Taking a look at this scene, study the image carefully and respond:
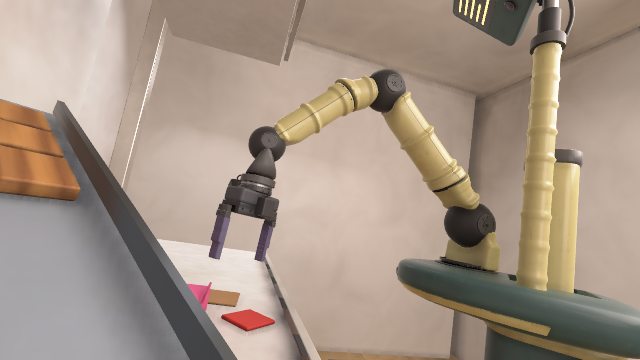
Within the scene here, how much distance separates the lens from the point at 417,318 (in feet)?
8.846

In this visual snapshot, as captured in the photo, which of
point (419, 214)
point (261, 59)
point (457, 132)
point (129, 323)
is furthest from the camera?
point (457, 132)

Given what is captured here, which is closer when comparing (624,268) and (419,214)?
(624,268)

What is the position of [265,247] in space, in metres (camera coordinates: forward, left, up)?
(0.618, 0.114, -0.141)

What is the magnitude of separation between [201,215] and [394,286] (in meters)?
1.773

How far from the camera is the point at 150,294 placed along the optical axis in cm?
28.0

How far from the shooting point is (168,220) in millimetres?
2253

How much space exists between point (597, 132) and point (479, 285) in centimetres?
223.1

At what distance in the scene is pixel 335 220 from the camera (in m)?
2.583

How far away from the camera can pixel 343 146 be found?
2661 mm

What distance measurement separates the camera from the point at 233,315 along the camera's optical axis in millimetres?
565

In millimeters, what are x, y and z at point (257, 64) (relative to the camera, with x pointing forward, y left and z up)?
(2530, 534, 987)

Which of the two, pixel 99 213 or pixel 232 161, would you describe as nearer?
pixel 99 213

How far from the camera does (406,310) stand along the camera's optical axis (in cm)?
267.6

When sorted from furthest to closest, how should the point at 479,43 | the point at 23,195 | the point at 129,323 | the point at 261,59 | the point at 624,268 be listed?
the point at 479,43
the point at 624,268
the point at 261,59
the point at 23,195
the point at 129,323

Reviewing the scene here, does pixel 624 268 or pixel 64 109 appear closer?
pixel 64 109

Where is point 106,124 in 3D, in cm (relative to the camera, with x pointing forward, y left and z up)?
(188.5, 136.0, 35.4)

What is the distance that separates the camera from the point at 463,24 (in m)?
2.122

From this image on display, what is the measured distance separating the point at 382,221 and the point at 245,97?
1616 mm

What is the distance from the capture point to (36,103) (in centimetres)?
112.0

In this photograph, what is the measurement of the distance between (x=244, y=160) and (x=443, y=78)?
2047 millimetres

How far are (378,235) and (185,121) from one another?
74.45 inches

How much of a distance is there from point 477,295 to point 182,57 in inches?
102.59
